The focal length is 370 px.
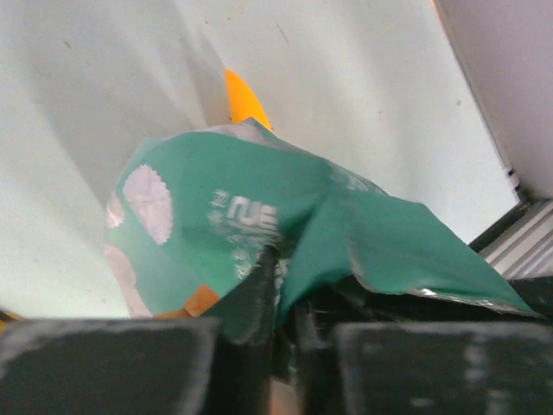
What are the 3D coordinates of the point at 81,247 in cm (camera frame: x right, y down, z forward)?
(-20.3, 4.2, 39.3)

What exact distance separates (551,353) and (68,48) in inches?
18.41

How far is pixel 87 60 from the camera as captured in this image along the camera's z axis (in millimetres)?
397

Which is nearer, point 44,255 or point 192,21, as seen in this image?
point 44,255

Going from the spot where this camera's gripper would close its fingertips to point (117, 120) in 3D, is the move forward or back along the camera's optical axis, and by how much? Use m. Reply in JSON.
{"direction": "forward", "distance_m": 0.256}

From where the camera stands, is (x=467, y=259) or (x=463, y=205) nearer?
(x=467, y=259)

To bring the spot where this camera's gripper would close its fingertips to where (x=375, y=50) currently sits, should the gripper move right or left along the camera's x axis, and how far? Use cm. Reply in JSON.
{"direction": "right", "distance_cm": 13.3}

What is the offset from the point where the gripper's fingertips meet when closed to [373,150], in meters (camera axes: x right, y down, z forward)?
(0.130, -0.097, 0.357)

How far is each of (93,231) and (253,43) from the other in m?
0.284

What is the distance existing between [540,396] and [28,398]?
0.042 m

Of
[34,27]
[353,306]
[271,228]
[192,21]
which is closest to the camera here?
[353,306]

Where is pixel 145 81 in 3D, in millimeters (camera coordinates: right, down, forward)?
(-144, -139, 415)

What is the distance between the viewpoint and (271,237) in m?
0.132

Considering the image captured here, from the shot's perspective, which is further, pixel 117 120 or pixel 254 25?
pixel 254 25

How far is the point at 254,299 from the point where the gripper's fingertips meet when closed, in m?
0.058

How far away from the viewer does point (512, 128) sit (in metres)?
0.612

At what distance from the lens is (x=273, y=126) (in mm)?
461

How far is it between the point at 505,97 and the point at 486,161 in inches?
4.72

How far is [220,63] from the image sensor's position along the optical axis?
0.441 metres

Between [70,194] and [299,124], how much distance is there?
0.892 ft

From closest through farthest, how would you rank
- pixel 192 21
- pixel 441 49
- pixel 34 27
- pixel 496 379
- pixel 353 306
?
pixel 496 379 → pixel 353 306 → pixel 34 27 → pixel 192 21 → pixel 441 49

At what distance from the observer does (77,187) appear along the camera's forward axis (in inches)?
15.47

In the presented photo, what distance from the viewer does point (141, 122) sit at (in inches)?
16.27

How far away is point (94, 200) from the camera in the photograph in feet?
1.305

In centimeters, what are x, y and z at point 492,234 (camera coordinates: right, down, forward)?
(34.9, 4.4, 58.2)

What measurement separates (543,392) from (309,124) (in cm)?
46.3

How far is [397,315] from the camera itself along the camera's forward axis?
11.8 centimetres
